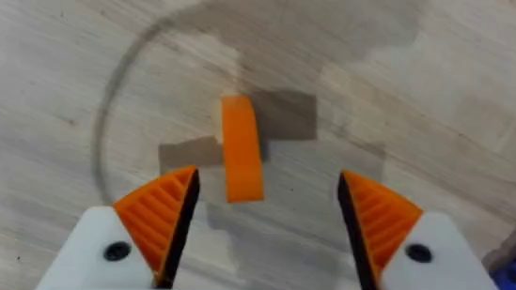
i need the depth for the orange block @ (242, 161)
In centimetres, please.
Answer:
18.1
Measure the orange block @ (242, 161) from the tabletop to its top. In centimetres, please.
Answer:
8.7
